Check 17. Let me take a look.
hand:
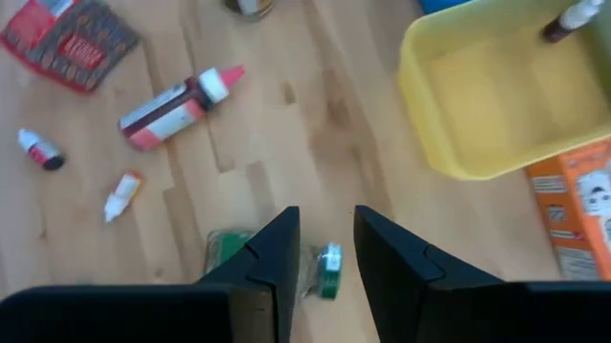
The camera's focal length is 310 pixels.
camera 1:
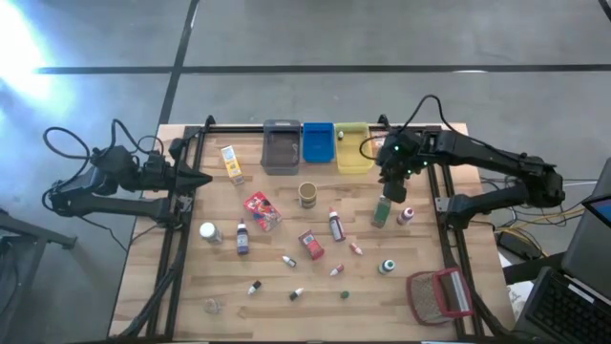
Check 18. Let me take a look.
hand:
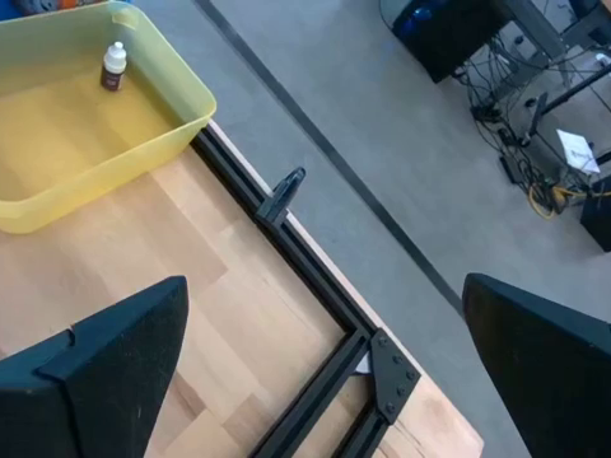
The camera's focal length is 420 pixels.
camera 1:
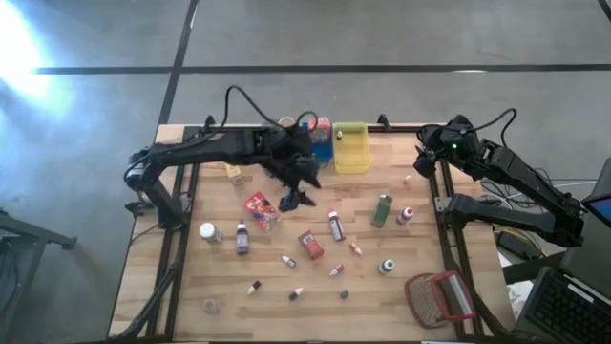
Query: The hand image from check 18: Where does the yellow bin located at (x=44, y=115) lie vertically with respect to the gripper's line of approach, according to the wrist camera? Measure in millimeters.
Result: 24 mm up
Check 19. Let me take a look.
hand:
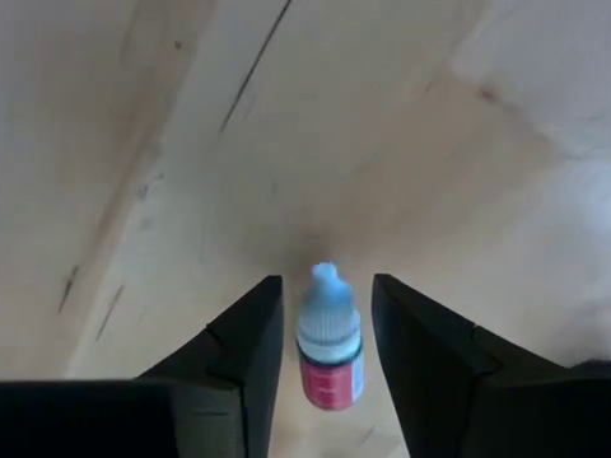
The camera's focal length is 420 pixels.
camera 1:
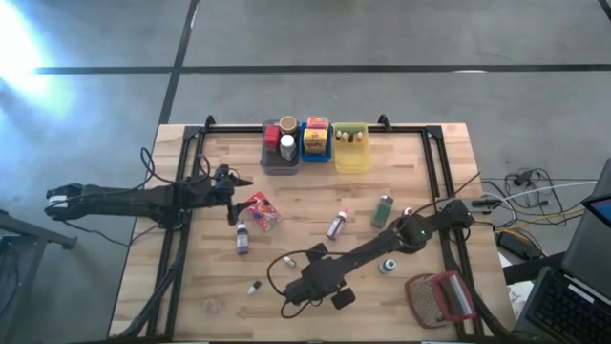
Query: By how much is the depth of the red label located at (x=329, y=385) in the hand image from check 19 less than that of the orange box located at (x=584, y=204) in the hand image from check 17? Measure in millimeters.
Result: 110 mm
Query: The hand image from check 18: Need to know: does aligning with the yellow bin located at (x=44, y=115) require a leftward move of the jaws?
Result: Yes
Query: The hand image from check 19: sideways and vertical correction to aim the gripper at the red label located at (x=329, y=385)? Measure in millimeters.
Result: 1 mm to the left; 28 mm down
